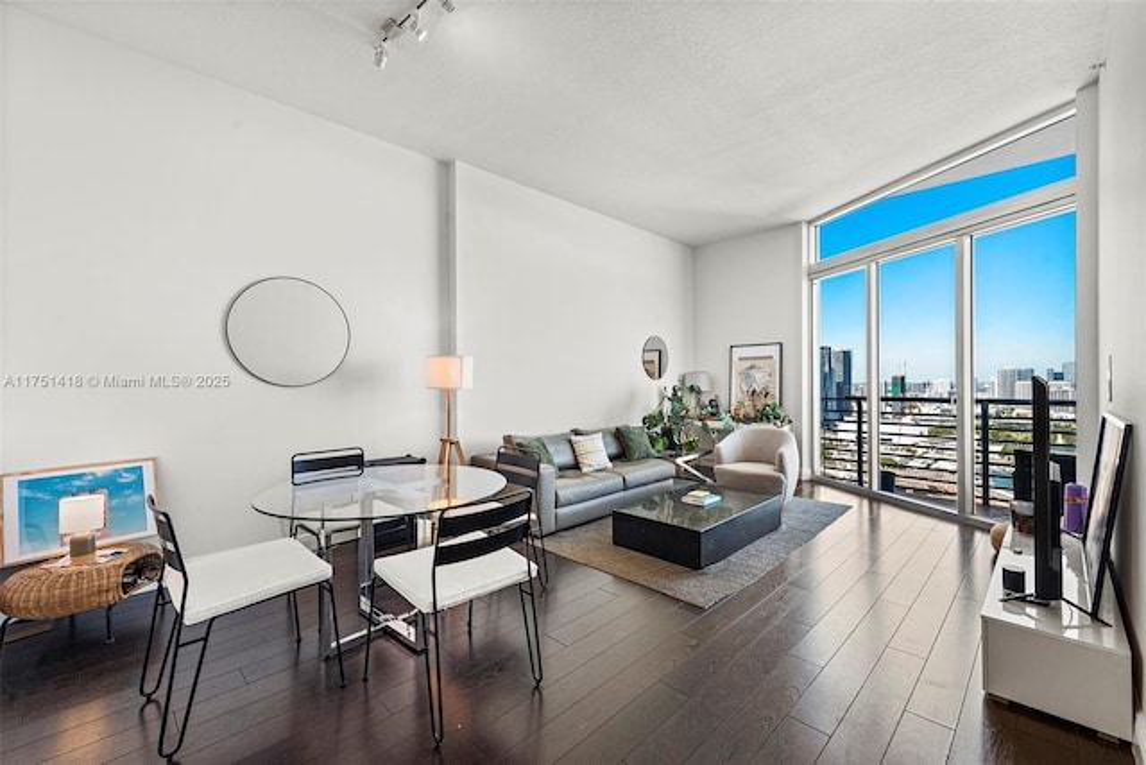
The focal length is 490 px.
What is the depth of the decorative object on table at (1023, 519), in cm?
296.5
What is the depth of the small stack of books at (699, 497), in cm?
405.9
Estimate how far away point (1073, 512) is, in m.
2.94
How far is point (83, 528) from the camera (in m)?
2.59
